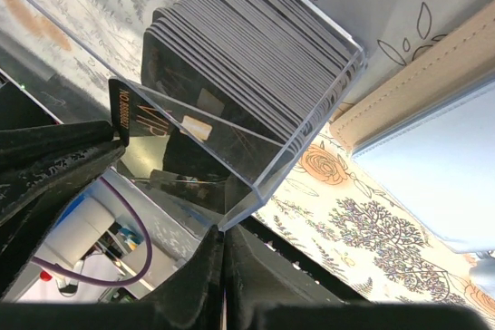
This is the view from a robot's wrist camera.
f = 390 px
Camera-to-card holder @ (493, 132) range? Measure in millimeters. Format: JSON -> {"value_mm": 106}
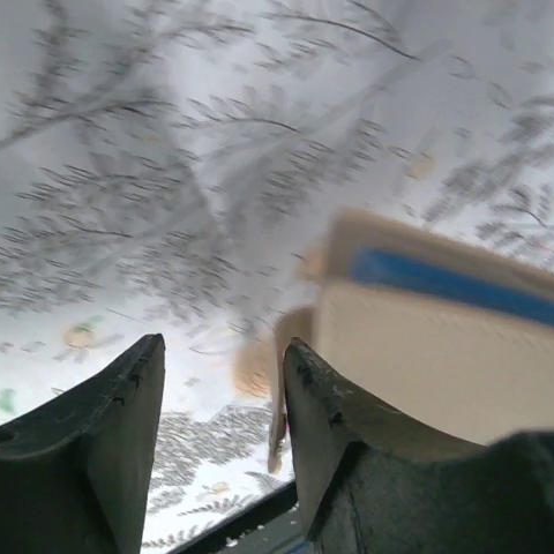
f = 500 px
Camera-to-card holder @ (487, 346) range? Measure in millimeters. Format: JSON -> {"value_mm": 109}
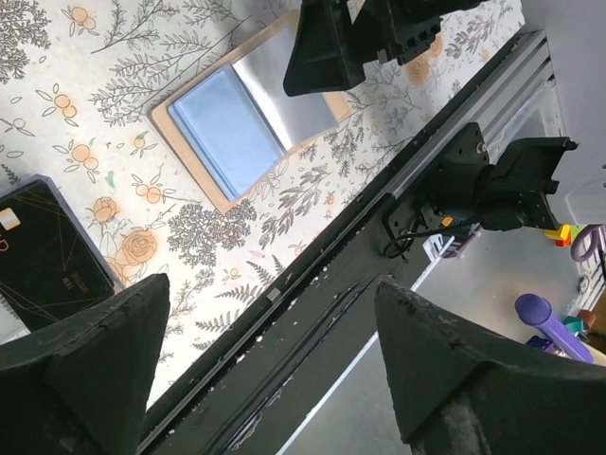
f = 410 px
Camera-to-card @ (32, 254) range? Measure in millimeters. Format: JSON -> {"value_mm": 244}
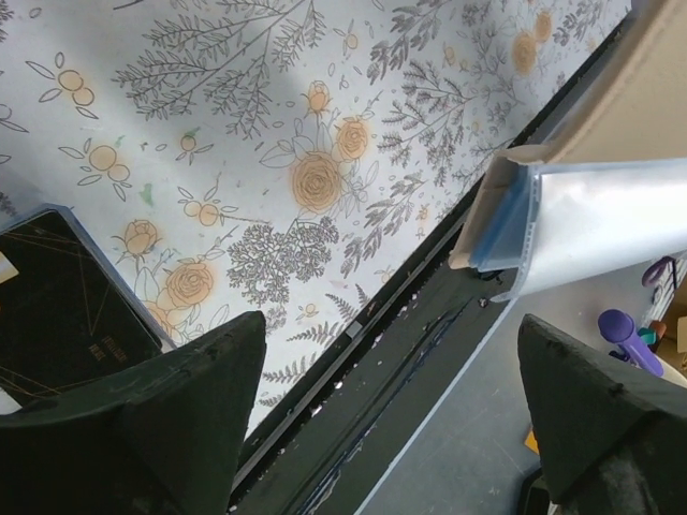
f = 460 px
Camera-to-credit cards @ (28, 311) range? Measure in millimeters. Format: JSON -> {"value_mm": 183}
